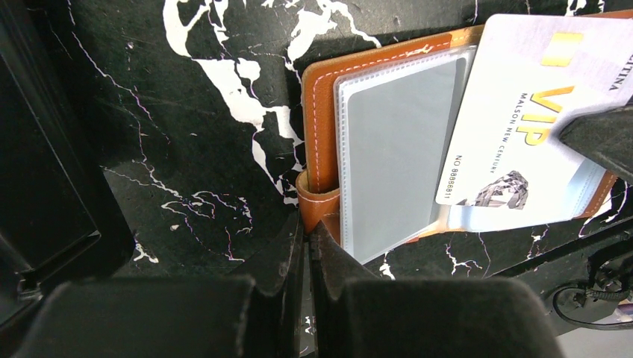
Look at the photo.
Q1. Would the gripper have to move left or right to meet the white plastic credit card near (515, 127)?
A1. Right.

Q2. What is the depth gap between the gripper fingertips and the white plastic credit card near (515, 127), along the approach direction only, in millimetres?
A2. 18 millimetres.

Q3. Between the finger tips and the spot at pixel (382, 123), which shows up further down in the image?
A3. The finger tips.

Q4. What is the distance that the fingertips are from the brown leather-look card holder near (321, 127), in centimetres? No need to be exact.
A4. 5 centimetres.

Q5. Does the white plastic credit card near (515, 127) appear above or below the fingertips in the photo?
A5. Above.

